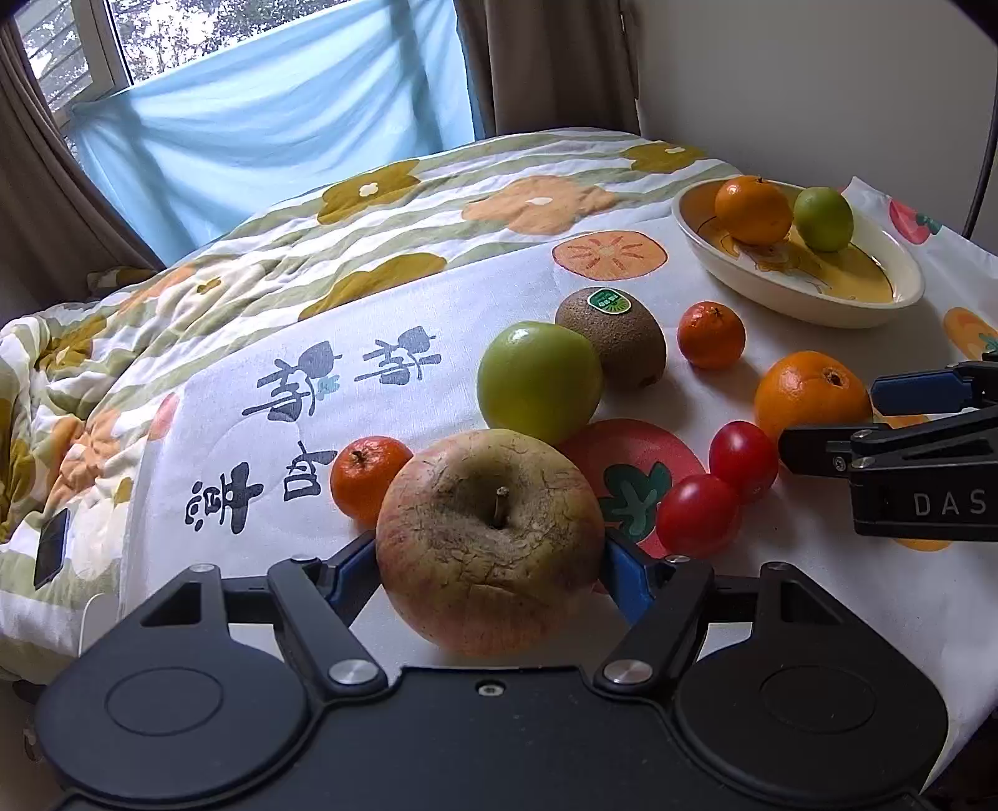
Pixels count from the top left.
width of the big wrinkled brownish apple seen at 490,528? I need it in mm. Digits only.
61
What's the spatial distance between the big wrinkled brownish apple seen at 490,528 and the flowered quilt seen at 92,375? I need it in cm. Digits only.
100.9
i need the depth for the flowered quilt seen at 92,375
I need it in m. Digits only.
0.690
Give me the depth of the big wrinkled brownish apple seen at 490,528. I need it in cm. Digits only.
12.2
